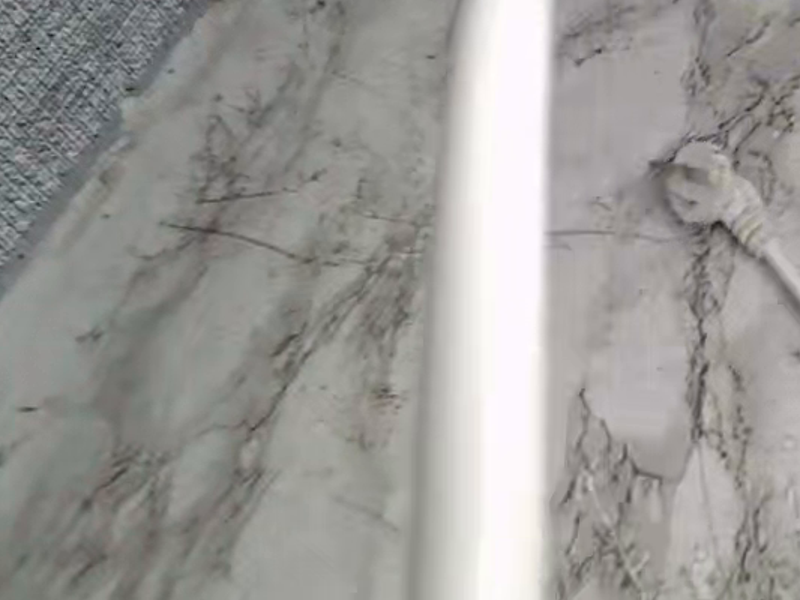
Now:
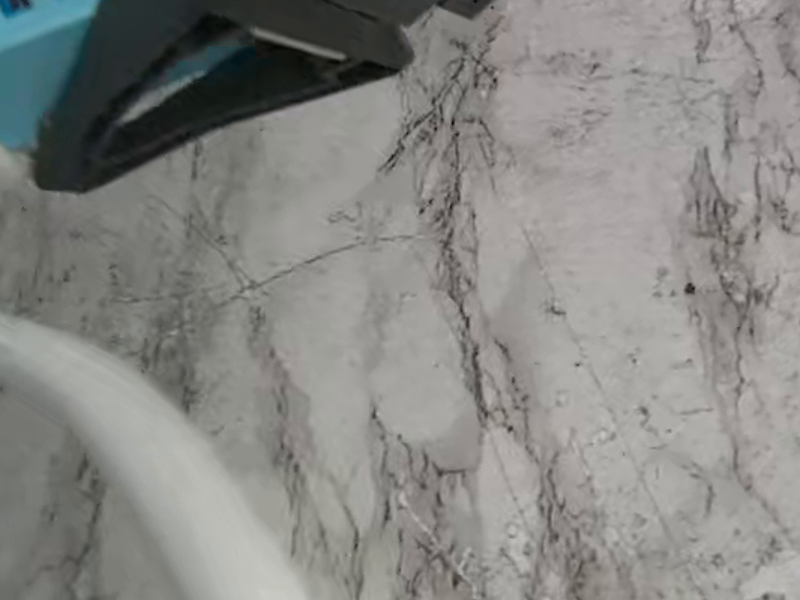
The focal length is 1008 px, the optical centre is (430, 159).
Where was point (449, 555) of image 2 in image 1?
[625, 555]
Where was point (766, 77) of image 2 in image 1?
out of view
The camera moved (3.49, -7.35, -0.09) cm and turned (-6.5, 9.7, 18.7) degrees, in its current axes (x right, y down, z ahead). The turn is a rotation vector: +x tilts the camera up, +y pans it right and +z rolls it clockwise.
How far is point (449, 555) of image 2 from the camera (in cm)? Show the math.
Match in image 1: (625, 555)
Lens distortion: small, but non-square pixels can throw off triangulation
Depth by eye: about 40.7 cm
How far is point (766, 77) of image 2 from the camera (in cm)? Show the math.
Match in image 1: out of view, so can't triangulate
Depth by eye: about 44.1 cm
